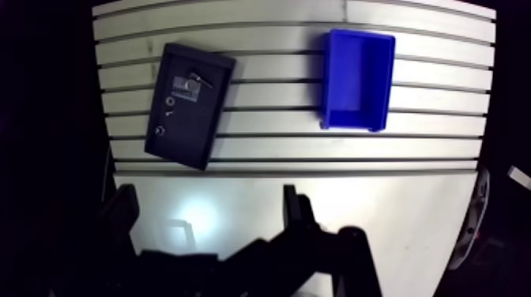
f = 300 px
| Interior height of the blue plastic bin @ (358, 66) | 7.5cm |
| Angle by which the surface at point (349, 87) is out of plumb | 88° |
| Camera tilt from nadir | 20° |
